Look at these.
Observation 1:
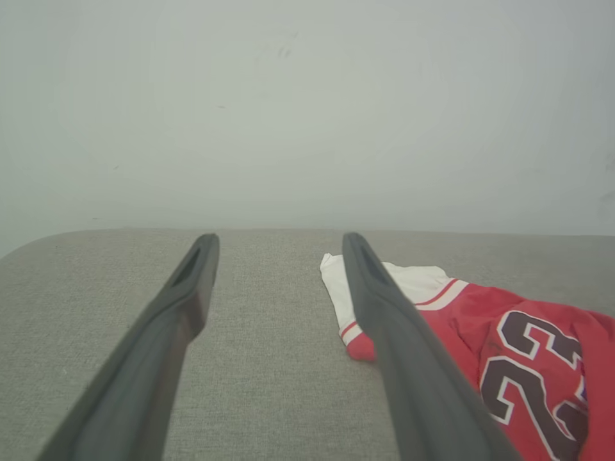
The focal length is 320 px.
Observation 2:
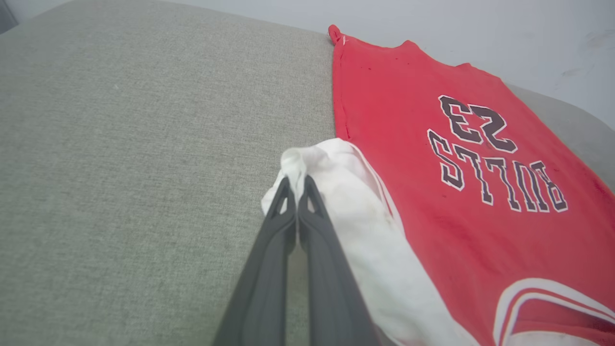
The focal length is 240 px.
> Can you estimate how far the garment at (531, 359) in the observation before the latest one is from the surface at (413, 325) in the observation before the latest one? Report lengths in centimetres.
19.6
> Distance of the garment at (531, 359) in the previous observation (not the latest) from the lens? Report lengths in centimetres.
21.0
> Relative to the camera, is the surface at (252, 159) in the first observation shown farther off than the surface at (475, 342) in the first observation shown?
Yes.
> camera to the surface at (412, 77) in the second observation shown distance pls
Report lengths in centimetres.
33.2
